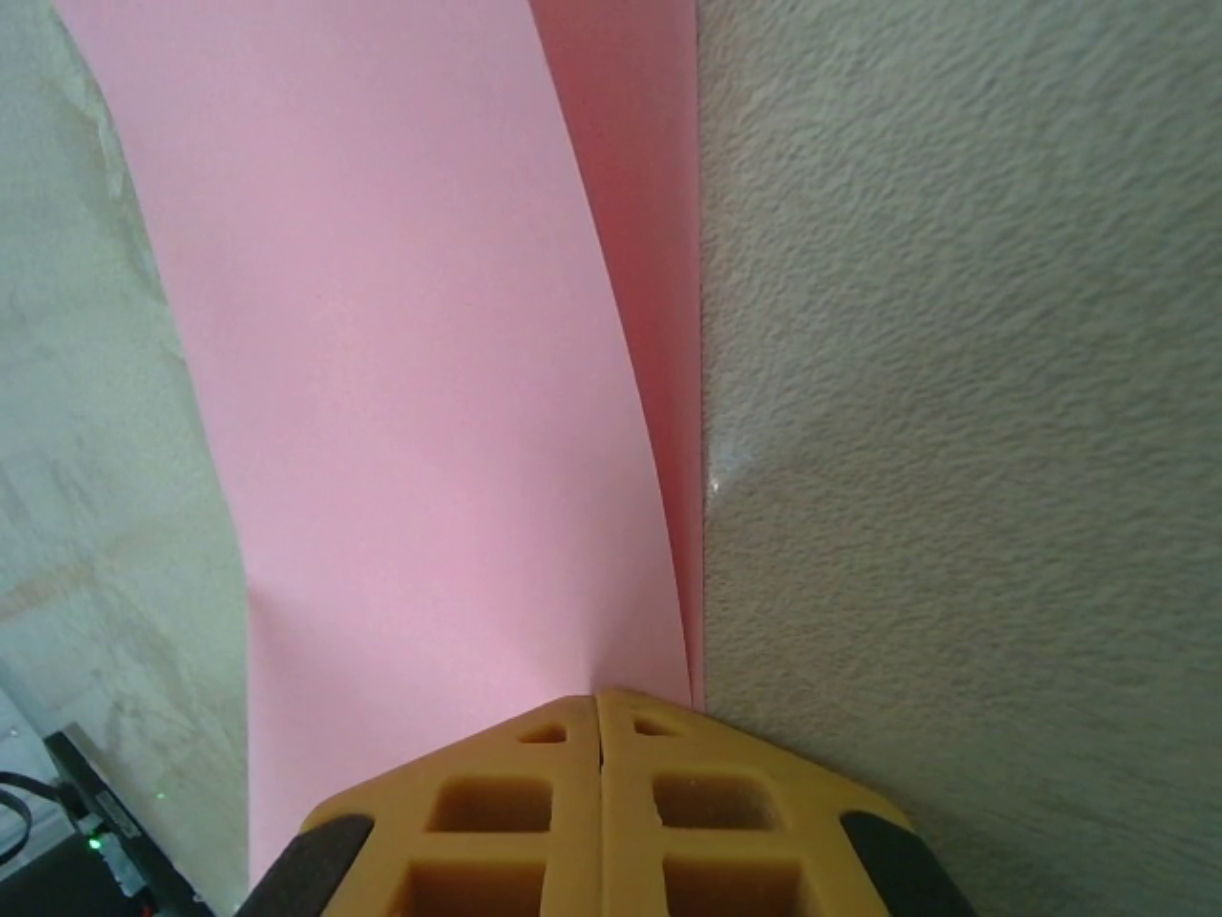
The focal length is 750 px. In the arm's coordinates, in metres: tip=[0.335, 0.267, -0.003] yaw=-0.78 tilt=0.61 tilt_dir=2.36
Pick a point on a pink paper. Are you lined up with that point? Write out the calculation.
Pink paper: at (354, 170)
Where the gripper would land, going straight down: (612, 725)
Offset right in the picture ≈ -0.032 m
Offset up in the picture ≈ 0.064 m
Picture right, in the arm's axes = (cos(yaw), sin(yaw)) = (cos(-0.78), sin(-0.78)) = (0.711, -0.703)
Picture up, in the arm's axes = (-sin(yaw), cos(yaw)) = (0.703, 0.711)
Move = offset right * picture right + offset up * picture up = -0.032 * (0.711, -0.703) + 0.064 * (0.703, 0.711) = (0.022, 0.068) m
New position = tip + move = (0.335, 0.267) + (0.022, 0.068) = (0.357, 0.335) m
Distance to move = sqrt(0.022^2 + 0.068^2) = 0.071 m
Lined up (within 0.02 m)? 0.071 >= 0.02, so no
